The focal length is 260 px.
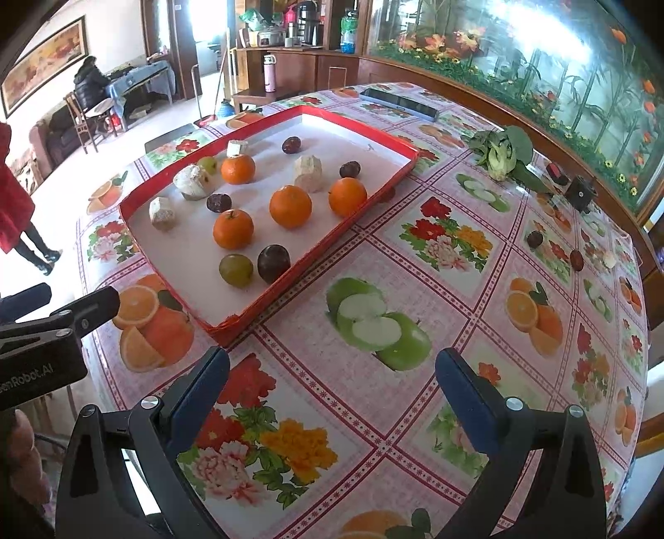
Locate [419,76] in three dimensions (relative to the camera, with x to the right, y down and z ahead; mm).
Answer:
(451, -1009, 937)

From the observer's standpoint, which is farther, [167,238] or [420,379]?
[167,238]

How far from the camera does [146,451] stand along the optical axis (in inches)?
1.62

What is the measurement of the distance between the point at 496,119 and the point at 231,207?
1.264 meters

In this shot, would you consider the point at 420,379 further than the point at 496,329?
No

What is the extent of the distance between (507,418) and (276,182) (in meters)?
0.266

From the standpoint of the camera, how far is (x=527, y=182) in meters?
0.317

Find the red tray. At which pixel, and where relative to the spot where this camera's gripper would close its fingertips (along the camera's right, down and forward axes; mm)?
(315,248), offset (-11, -55, 43)

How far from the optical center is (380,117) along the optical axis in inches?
15.11

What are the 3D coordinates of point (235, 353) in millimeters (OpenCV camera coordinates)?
(-63, 51, 157)

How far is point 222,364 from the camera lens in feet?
0.314

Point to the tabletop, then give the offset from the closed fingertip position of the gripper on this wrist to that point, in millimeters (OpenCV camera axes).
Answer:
(456, 299), offset (104, -18, 64)

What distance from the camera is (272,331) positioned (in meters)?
0.169

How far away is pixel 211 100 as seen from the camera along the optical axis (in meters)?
2.304

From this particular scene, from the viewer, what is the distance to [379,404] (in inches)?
5.75

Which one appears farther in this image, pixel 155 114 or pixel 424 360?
pixel 155 114

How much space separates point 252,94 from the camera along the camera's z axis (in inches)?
47.40

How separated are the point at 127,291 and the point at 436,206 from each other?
31.5 cm

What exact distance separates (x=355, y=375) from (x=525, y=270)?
21.5 cm
